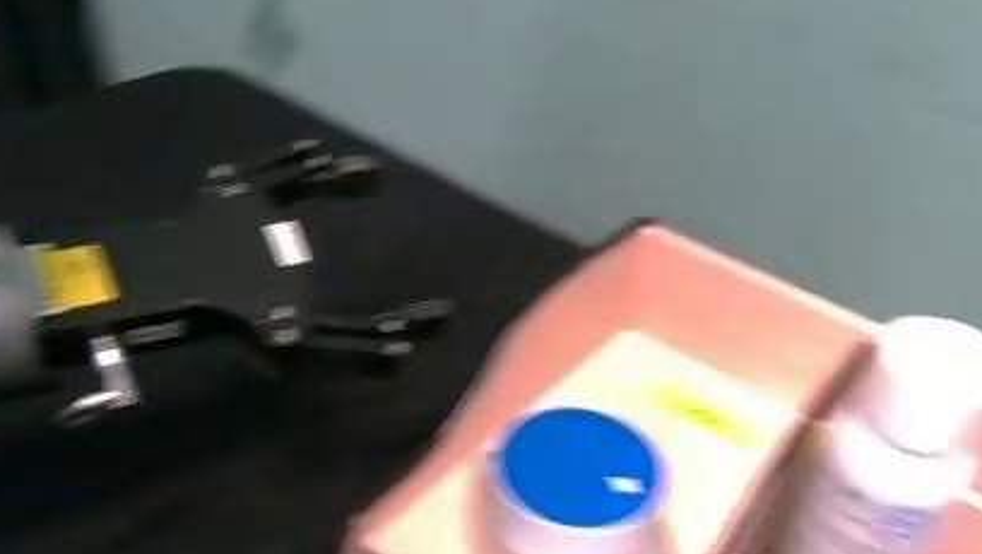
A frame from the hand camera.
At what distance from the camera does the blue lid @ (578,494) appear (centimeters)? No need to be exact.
About 28 cm.
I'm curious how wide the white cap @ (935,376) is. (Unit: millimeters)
About 36 mm.
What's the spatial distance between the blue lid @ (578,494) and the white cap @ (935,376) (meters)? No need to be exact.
About 0.10 m.
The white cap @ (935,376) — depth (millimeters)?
About 259 mm.
